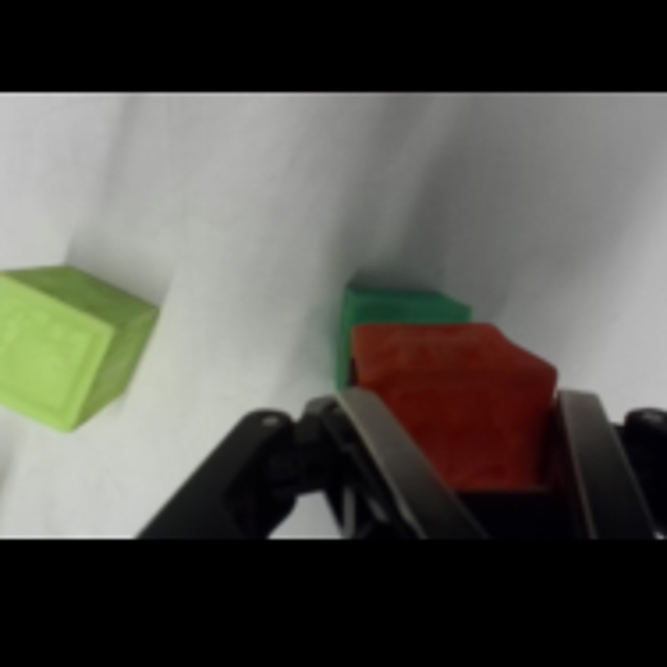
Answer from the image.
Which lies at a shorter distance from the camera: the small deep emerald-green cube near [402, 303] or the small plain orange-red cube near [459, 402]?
The small plain orange-red cube.
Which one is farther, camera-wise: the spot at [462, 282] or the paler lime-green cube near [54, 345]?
The spot at [462, 282].
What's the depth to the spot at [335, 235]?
0.227 meters.
